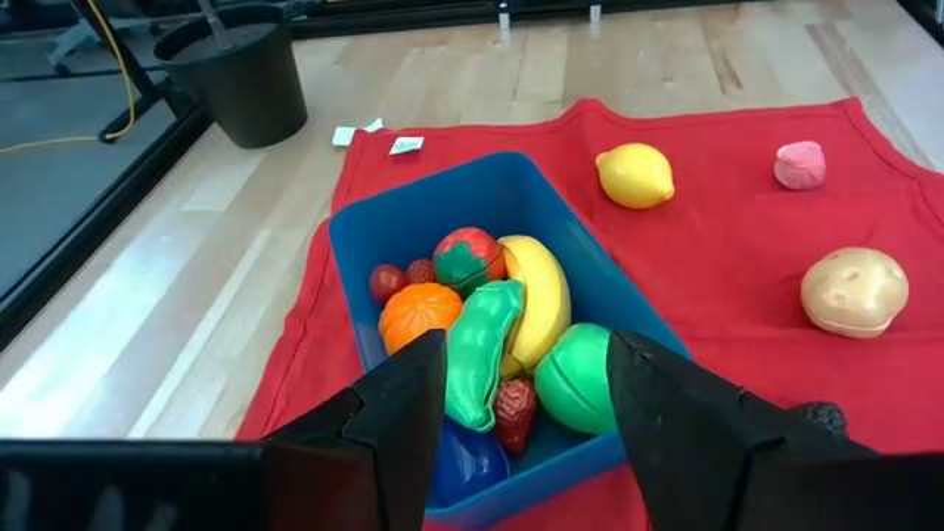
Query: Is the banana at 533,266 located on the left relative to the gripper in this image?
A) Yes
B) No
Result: B) No
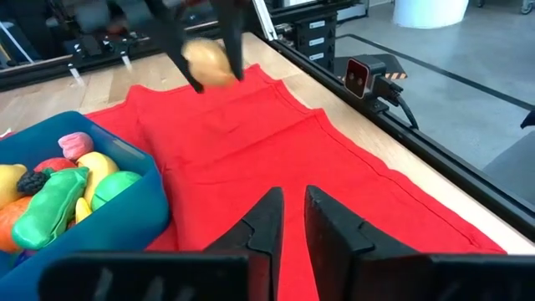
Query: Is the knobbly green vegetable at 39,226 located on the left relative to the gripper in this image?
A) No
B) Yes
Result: B) Yes
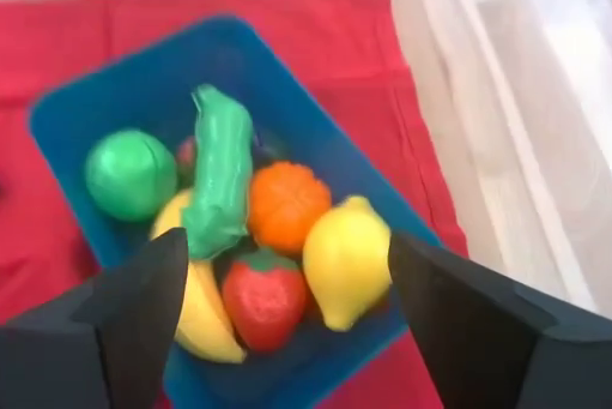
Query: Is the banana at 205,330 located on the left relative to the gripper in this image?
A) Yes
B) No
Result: A) Yes
